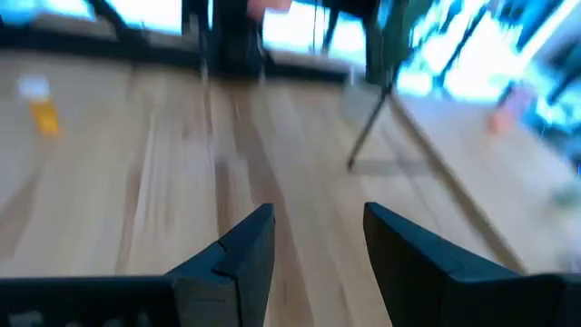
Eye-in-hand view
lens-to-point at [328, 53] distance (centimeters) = 74.8
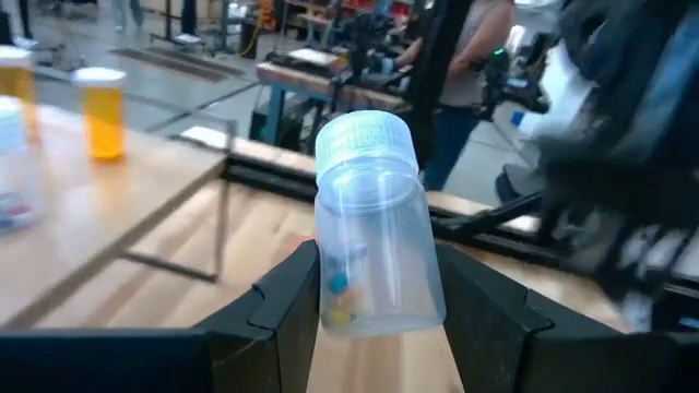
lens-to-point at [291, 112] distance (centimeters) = 182.9
